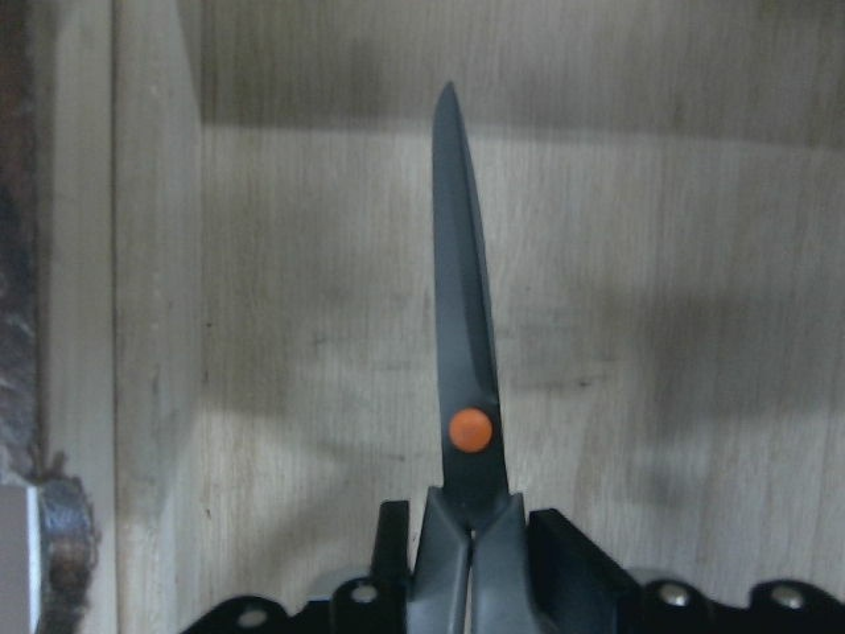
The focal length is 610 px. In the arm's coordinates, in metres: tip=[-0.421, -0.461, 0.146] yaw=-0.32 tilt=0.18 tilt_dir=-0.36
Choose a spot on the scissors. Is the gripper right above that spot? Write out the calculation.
Scissors: pixel (462, 330)
Going straight down, the gripper lands at: (473, 538)
Error right in the image ≈ -0.005 m
Error up in the image ≈ 0.057 m
Image right, in the arm's axes = (cos(yaw), sin(yaw)) = (cos(-0.32), sin(-0.32)) = (0.949, -0.315)
Image up, in the arm's axes = (-sin(yaw), cos(yaw)) = (0.315, 0.949)
Move = error right × image right + error up × image up = -0.005 × (0.949, -0.315) + 0.057 × (0.315, 0.949) = (0.013, 0.056) m
Target = tip + move = (-0.421, -0.461) + (0.013, 0.056) = (-0.408, -0.405) m
Distance to move = √(0.013² + 0.056²) = 0.057 m
Lined up (within 0.02 m)? 0.057 ≥ 0.02, so no
